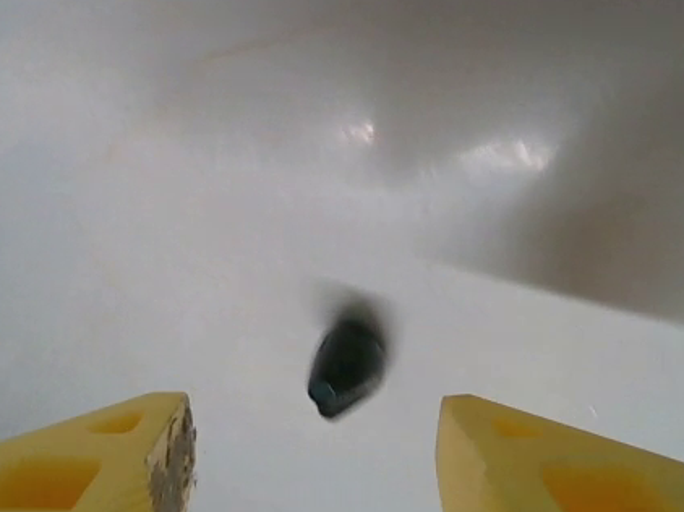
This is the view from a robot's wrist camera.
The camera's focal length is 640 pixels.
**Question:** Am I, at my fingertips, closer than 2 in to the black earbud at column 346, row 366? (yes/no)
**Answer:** yes

